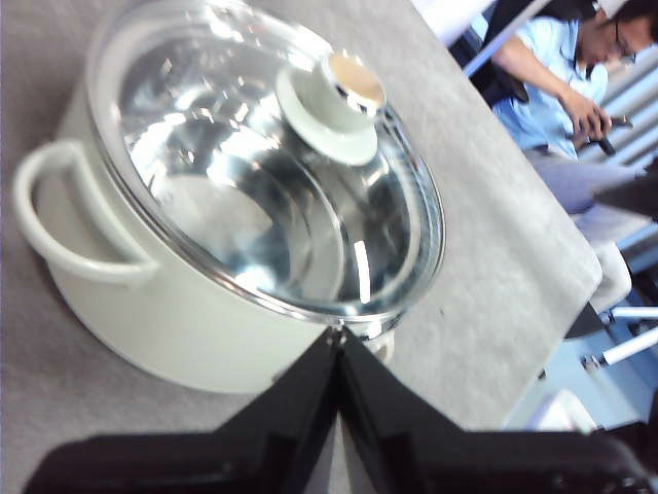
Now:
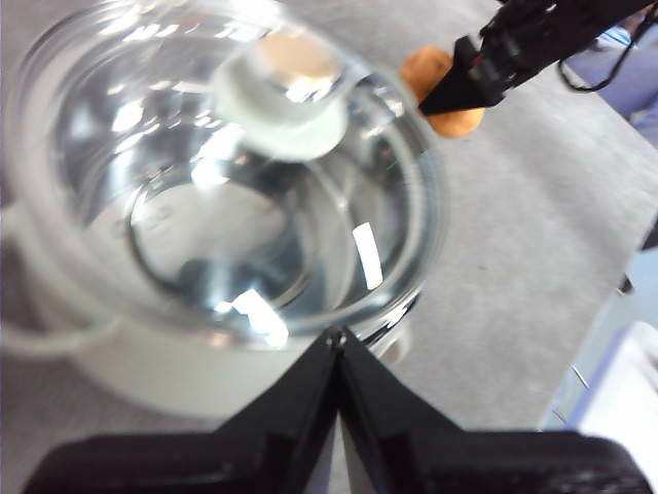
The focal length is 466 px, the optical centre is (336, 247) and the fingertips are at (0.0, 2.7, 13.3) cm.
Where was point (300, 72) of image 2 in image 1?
[352, 90]
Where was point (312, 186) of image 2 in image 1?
[312, 202]
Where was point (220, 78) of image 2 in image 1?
[282, 81]
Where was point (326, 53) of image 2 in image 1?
[376, 79]
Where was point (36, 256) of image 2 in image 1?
[87, 184]
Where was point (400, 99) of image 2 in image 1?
[409, 142]
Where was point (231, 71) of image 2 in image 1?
[291, 78]
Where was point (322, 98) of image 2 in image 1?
[371, 115]
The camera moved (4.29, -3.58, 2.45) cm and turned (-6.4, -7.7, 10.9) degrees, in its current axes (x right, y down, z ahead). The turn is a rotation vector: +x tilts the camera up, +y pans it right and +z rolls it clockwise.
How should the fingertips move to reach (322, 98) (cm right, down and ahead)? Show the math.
Same point in image 1: (371, 115)
Lens distortion: small
With the camera's turn undone = (371, 115) rotated by (6.4, 7.7, -10.9) degrees = (405, 44)
Disparity in x = 405 - 322 = 83 px
Pixels from centre = 405 - 336 = 69 px
Depth = (focal length · move right - pixels from centre · move ahead) / disparity = (466 · 4.29 - 69 · 2.45) / 83 = (1999.14 - 169.05) / 83 = 1830.09 / 83 = 22.0 cm
Right of the camera = (x - centre x) · depth / focal length = (322 - 336) · 22.0 / 466 = -0.7 cm
Down from the camera = (y - centre y) · depth / focal length = (98 - 247) · 22.0 / 466 = -7.0 cm
Offset = (right, down, depth) - fingertips = (-0.7, -7.0, 22.0) - (0.0, 2.7, 13.3) = (-0.7, -9.7, 8.7) cm
Would closing now pinch that exact spot? no
